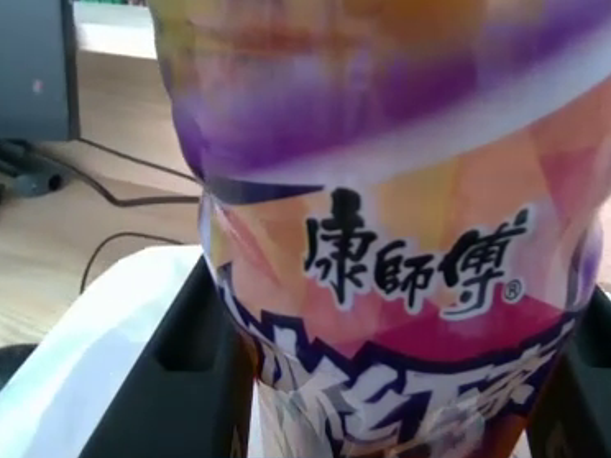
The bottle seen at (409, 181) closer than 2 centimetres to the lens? no
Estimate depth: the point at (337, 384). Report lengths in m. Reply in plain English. The range from the camera to the point at (337, 384) is 0.076 metres.
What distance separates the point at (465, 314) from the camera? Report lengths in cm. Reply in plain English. The point at (465, 314) appears at a camera distance of 6.7 centimetres.
